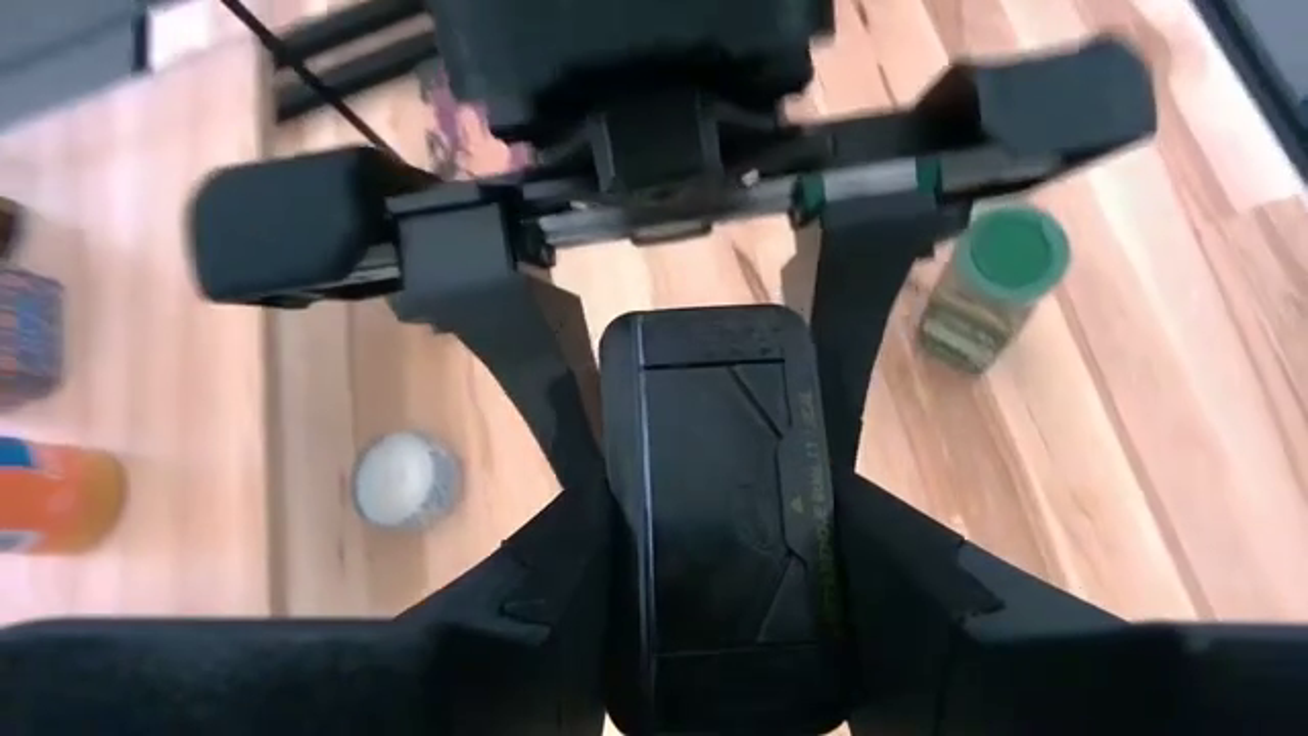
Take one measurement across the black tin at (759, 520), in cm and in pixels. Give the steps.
Physical size ≈ 2.7 cm
Endpoints: (624, 524), (832, 518)
Size in pixels = sqrt((832 - 624)^2 + (524 - 518)^2) = 208 px
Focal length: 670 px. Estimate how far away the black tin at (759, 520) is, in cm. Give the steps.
Distance = focal length * physical size / size in pixels = 670 * 2.7 / 208 = 8.7 cm
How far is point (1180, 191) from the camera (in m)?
0.37
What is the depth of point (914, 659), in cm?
6.7
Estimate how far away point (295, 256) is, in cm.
12.1
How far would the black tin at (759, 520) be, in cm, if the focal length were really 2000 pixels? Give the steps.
Distance = focal length * physical size / size in pixels = 2000 * 2.7 / 208 = 26.0 cm
